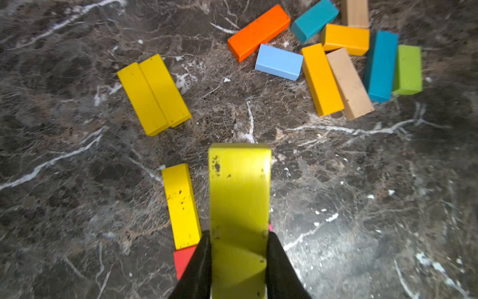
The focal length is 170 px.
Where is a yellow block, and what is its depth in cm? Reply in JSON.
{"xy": [239, 163], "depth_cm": 7.5}
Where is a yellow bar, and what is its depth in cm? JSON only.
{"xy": [168, 97], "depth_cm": 21.7}
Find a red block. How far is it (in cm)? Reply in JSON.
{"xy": [183, 254], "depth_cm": 19.4}
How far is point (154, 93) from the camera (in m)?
0.22
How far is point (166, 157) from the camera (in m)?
0.22
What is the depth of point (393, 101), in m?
0.24
